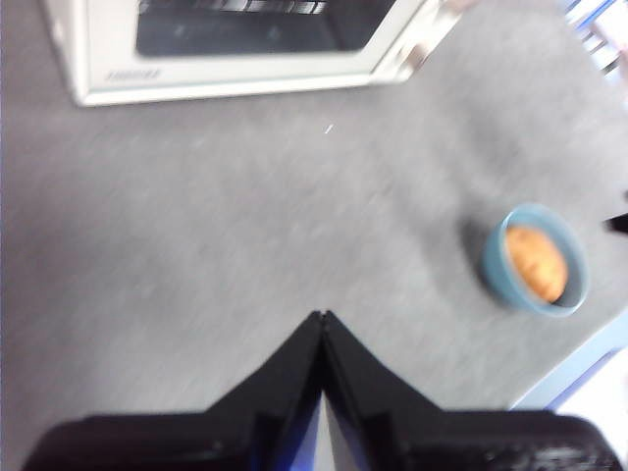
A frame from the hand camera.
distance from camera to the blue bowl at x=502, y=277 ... 18 inches
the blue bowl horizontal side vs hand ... Right
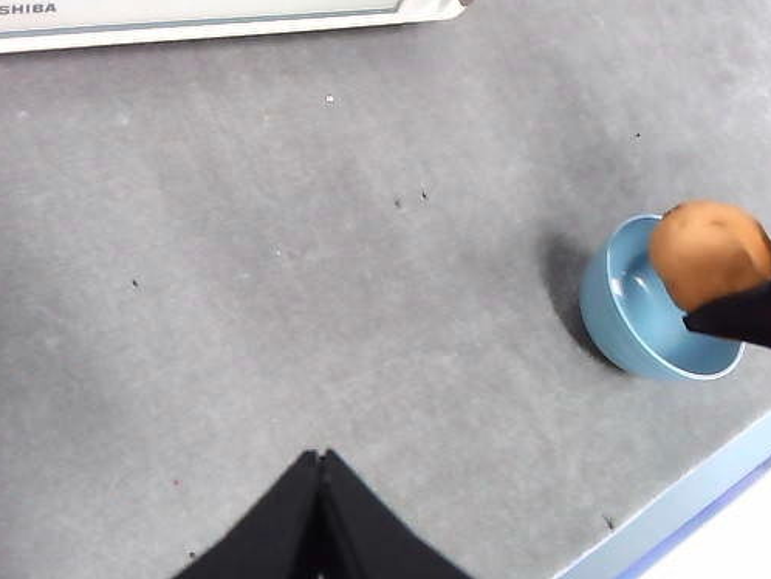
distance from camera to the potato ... 14 inches
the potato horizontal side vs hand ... Right
